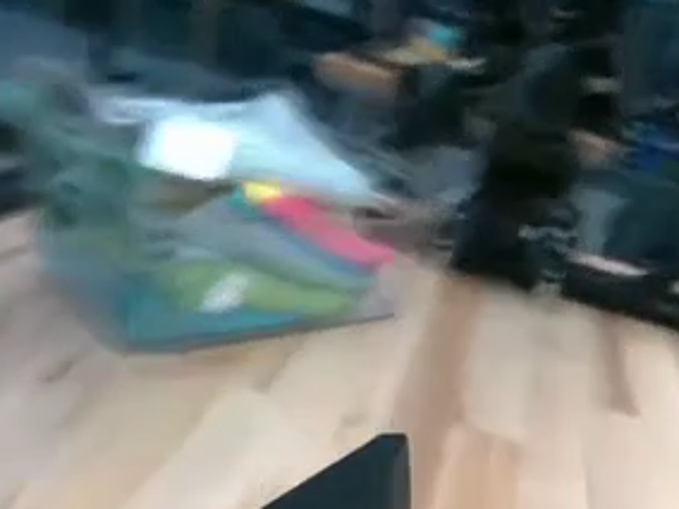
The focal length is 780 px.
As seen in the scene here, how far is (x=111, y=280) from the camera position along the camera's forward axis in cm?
48.4

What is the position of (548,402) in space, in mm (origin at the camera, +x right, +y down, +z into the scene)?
(146, 104, 524)

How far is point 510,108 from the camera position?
54.3cm

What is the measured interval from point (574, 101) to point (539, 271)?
8.77 inches

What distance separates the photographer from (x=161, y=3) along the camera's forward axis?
4.43m

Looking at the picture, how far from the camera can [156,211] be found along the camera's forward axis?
18.01 inches

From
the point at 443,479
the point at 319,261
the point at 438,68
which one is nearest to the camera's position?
the point at 443,479

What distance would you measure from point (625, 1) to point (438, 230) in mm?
270

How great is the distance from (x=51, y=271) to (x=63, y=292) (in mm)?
16

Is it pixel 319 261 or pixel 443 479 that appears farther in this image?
pixel 319 261

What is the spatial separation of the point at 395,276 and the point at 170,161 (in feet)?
0.97

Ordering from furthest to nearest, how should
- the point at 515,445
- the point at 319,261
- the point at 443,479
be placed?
the point at 319,261
the point at 515,445
the point at 443,479

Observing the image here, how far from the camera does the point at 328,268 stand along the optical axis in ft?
1.75

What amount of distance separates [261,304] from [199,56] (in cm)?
410.9

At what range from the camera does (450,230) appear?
29.23 inches

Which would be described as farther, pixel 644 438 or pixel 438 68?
pixel 438 68

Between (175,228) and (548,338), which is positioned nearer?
(175,228)

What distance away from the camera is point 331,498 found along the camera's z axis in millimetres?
82

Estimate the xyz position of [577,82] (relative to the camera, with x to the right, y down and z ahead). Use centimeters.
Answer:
(16.7, -12.2, 53.7)

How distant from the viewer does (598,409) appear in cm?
52.6

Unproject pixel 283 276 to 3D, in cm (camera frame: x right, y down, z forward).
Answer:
(-3.3, 1.5, 51.8)

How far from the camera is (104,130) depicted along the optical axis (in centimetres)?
47.1

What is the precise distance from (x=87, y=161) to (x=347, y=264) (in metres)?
0.17
